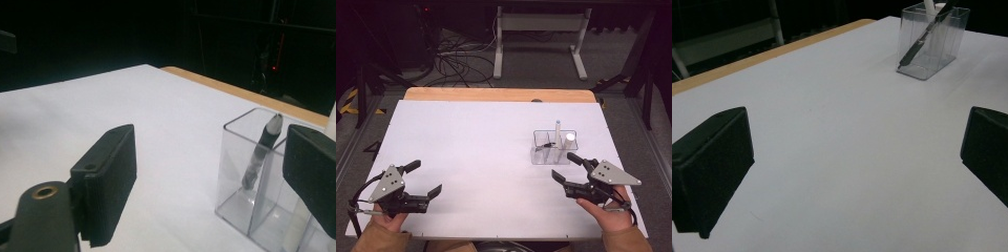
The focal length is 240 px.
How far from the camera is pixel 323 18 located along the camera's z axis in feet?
5.307

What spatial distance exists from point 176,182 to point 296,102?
1996 millimetres

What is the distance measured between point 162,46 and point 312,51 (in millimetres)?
1130

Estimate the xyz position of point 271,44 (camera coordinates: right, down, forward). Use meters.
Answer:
(0.889, -0.706, 1.975)

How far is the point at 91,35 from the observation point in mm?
1186

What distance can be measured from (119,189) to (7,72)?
114.0 cm

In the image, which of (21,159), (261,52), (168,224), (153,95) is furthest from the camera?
(261,52)

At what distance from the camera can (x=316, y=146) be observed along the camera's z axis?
0.076 metres

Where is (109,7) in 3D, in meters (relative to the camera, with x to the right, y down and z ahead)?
(-0.287, -0.590, 1.194)

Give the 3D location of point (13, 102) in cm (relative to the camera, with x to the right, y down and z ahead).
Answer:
(-30.0, -4.7, 48.4)

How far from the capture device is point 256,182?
0.612 feet

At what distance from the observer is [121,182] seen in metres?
0.081

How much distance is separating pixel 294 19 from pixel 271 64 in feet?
1.297

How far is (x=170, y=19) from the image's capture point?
1.454 metres

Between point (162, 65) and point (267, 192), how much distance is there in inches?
56.55

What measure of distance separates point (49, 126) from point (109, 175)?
37.7cm

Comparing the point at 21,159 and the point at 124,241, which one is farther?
the point at 21,159

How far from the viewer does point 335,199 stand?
0.218 ft

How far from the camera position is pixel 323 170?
72mm

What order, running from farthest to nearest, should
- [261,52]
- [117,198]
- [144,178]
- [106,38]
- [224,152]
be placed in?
[261,52]
[106,38]
[144,178]
[224,152]
[117,198]

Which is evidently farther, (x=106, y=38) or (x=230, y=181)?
(x=106, y=38)

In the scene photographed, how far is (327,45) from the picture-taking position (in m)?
1.557
